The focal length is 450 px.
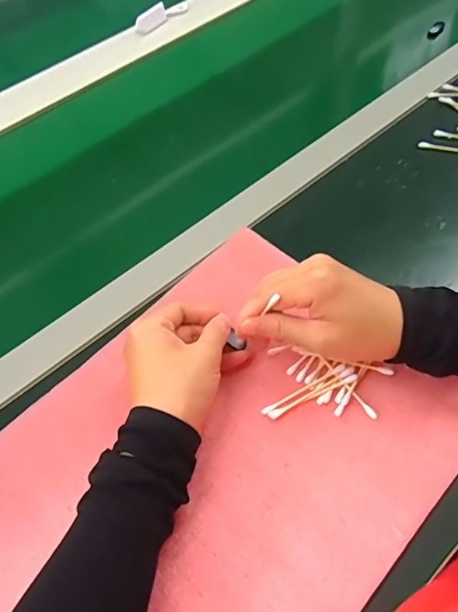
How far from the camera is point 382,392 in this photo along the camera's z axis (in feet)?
1.092

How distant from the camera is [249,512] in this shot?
0.295 metres

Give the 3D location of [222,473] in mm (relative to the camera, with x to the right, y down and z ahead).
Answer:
(-5, 118, 311)

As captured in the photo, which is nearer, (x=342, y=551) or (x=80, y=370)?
(x=342, y=551)

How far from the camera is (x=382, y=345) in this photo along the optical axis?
297mm

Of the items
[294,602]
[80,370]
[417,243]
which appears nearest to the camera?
[294,602]

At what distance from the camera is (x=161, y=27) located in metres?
0.692

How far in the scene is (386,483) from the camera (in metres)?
0.298

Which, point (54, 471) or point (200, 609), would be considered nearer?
point (200, 609)

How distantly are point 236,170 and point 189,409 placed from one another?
784 mm

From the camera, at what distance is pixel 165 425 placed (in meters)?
0.269

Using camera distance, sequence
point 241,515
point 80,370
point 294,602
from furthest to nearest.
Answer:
point 80,370, point 241,515, point 294,602

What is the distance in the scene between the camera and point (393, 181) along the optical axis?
0.480 m

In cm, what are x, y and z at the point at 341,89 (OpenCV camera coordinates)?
(26.5, -50.6, 110.4)

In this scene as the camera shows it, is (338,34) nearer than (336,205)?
No

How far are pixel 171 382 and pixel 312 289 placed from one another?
0.106 m

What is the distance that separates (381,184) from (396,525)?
0.332m

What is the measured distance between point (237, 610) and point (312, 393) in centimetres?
14.8

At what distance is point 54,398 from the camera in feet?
1.143

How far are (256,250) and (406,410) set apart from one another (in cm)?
18.6

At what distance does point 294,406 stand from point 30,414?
0.200 metres

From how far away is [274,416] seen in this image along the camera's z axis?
0.328 m

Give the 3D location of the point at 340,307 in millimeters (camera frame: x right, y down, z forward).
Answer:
(70, 2, 287)
